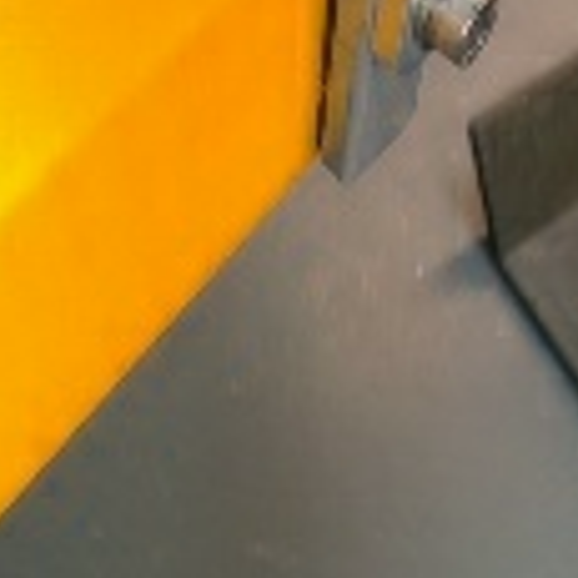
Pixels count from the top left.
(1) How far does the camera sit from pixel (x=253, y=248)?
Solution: 30.4 cm
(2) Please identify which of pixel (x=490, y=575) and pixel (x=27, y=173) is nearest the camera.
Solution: pixel (x=27, y=173)
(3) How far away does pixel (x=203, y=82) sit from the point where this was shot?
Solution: 11.2 cm
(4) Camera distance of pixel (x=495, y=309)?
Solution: 29.6 cm
